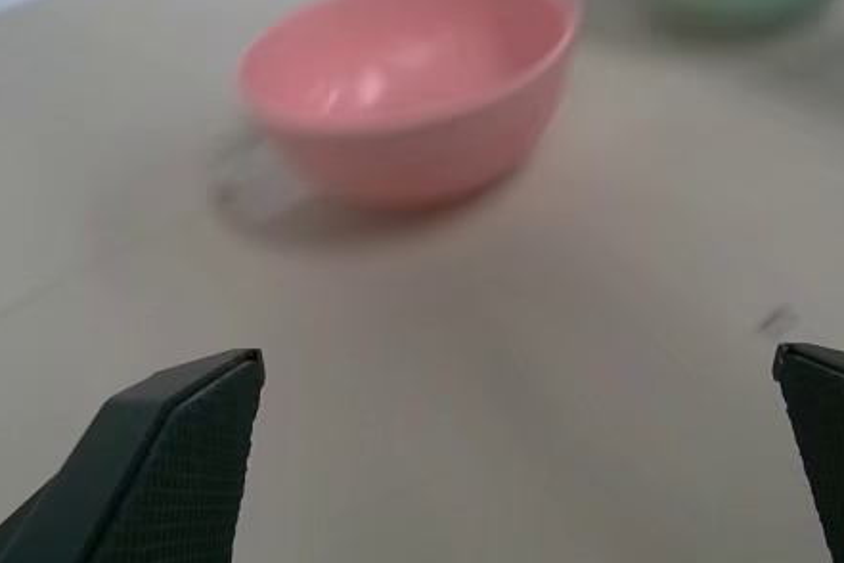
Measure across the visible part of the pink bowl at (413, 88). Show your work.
Real size ≈ 12.2 cm
Opposite edges: (242, 88), (561, 88)
Apparent size = 561 − 242 = 319 px
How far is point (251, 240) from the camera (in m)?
0.304
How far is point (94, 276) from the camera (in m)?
0.309
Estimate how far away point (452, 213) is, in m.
0.290
